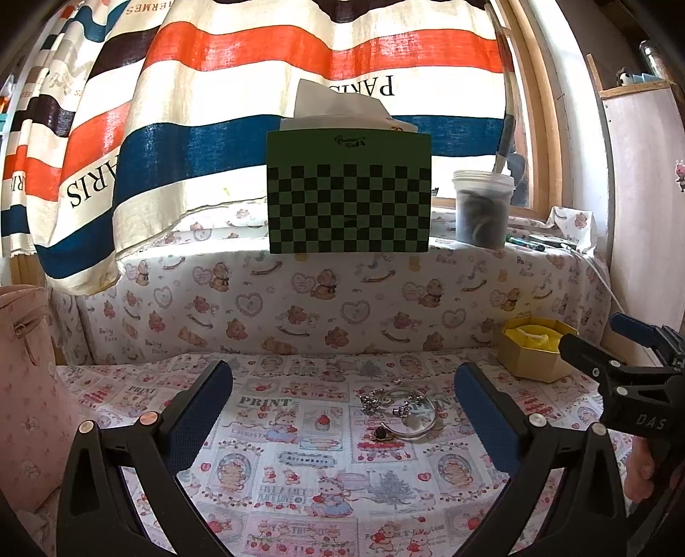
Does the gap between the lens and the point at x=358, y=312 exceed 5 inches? yep
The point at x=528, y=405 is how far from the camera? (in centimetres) 20.4 centimetres
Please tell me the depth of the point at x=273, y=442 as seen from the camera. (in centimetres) 18.6 centimetres
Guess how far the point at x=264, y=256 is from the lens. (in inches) 11.5 inches
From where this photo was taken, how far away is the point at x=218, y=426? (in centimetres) 19.6 centimetres
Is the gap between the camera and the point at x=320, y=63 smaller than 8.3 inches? nope
